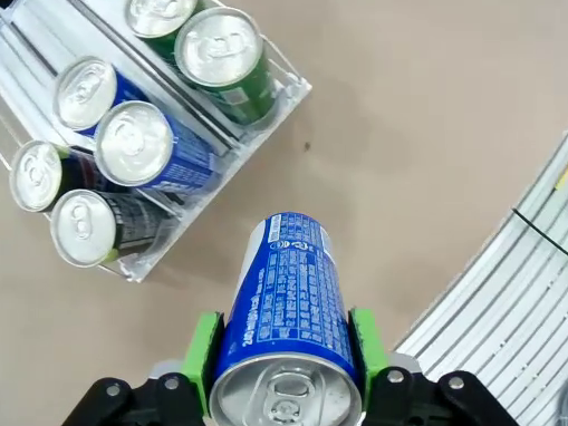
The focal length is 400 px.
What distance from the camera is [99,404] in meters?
0.092

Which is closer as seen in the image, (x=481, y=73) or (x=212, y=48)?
(x=212, y=48)

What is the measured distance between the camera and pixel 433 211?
0.356 meters

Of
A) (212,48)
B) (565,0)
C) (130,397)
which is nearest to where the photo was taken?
(130,397)

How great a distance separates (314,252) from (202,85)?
12.2 cm

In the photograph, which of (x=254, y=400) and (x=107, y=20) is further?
(x=107, y=20)

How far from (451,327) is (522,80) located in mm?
320

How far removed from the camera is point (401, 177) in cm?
35.7

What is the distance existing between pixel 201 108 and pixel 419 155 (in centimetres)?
20.7

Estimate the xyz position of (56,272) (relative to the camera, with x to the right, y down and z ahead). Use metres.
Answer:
(-0.244, 0.065, 0.381)

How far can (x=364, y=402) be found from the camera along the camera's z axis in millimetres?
112

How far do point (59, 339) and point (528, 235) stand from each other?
59.7cm

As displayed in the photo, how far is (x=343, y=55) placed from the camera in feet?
1.177

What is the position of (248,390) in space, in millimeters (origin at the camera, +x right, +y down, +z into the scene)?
(-11, 53, 112)

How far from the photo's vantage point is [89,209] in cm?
24.7

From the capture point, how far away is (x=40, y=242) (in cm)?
38.2

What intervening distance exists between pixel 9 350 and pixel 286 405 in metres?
0.446

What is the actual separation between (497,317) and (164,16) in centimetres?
51.9

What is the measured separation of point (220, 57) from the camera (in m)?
0.224

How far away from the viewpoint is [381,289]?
14.16 inches

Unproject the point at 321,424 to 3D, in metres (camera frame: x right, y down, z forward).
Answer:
(0.012, 0.066, 0.113)

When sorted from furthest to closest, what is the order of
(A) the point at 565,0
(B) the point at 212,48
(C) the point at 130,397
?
(A) the point at 565,0 > (B) the point at 212,48 > (C) the point at 130,397

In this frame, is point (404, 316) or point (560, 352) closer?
point (404, 316)
